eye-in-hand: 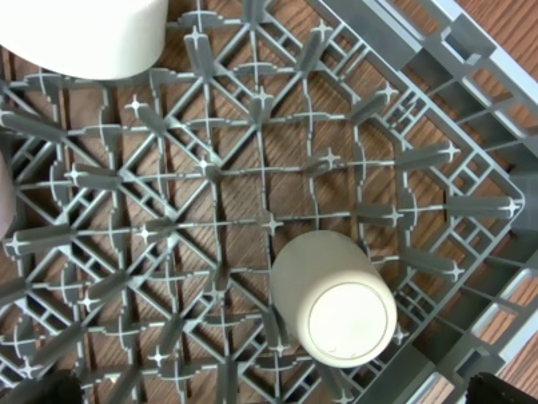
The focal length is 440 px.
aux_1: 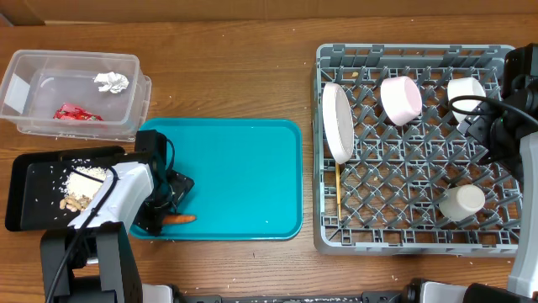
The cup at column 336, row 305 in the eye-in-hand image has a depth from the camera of 24.2 cm.
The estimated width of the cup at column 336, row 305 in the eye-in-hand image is 6.1 cm.
